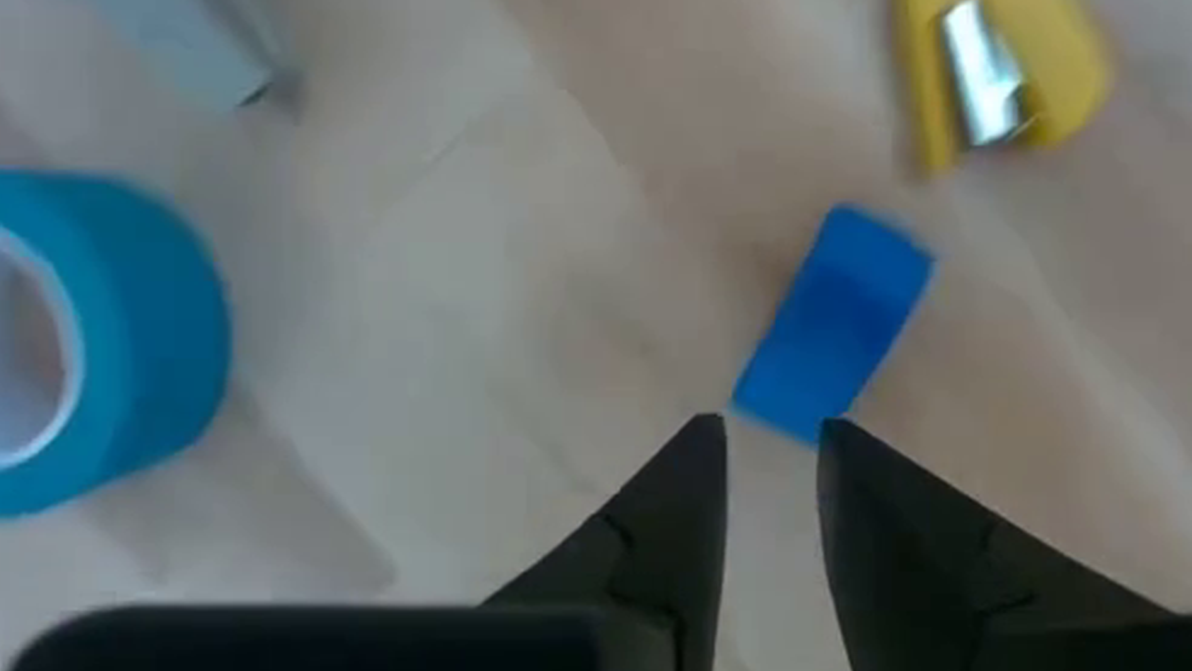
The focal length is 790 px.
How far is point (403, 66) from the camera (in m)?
0.145
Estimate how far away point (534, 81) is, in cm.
14.3
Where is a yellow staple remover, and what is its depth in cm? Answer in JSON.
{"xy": [996, 52], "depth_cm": 12.0}
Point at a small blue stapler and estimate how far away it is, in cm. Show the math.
Location: (832, 320)
Endpoints: (779, 429), (891, 223)
Span in pixels = √((891 − 779)² + (429 − 223)²) = 234 px
Actual span ≈ 3.9 cm
Depth = focal length × actual span ÷ span in pixels = 790 × 3.9 ÷ 234 = 13.2 cm
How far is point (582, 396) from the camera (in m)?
0.150
